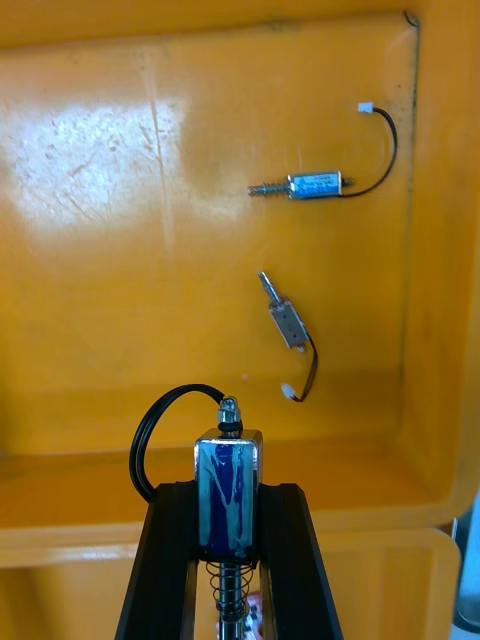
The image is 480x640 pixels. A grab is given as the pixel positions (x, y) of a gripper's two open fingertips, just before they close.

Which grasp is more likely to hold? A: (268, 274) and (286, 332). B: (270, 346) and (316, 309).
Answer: B

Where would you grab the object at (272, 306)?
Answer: [[259, 329], [308, 299]]

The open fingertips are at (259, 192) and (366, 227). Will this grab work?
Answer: No

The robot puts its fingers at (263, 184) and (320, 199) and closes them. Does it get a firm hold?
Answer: No

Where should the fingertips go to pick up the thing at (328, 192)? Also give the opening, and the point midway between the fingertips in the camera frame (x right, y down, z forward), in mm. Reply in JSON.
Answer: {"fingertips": [[304, 218], [307, 154]], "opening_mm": 37, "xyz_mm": [45, -74, 236]}

